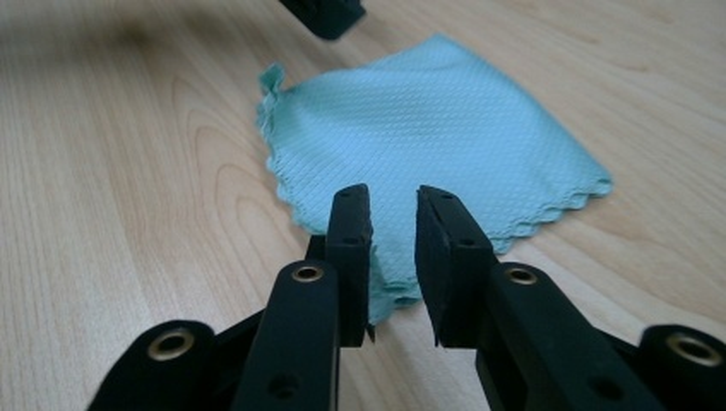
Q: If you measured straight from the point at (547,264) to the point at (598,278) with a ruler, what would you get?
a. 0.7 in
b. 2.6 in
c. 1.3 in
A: a
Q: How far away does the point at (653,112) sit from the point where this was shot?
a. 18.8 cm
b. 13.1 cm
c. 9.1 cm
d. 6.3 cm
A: a
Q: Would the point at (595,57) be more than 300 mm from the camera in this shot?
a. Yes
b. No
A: b
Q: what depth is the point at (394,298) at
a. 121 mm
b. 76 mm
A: a
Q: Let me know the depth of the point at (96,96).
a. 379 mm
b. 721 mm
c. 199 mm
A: c
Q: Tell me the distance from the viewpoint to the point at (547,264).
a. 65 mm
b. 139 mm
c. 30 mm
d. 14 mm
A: b
